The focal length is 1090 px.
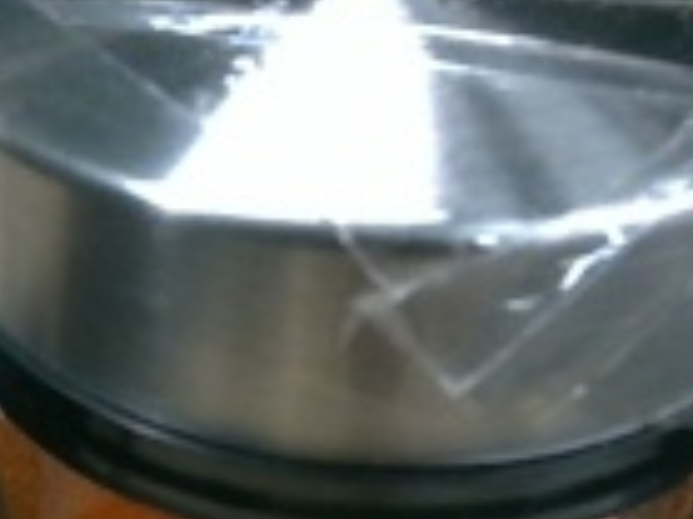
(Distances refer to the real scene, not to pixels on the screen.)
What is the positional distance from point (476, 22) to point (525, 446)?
0.027 metres

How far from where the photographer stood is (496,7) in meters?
0.071

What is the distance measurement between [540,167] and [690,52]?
0.056ft

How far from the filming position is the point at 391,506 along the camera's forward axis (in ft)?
0.200

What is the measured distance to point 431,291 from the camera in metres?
0.055

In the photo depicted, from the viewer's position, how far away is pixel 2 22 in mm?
66

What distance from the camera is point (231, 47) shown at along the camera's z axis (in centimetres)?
6.5

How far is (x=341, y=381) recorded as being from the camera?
5.7 cm

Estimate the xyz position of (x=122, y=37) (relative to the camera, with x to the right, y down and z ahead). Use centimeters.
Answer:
(-1.4, -1.4, 6.6)

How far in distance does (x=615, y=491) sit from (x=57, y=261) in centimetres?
3.5

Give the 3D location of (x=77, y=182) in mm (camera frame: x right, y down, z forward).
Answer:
(-14, -4, 55)

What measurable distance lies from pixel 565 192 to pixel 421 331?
0.010m

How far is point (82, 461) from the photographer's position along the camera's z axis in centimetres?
6.3

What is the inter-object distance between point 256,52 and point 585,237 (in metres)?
0.023

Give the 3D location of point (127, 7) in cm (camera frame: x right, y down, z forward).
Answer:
(-1.4, -1.6, 6.9)

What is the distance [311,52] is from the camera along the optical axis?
0.214ft

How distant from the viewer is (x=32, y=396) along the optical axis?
64mm
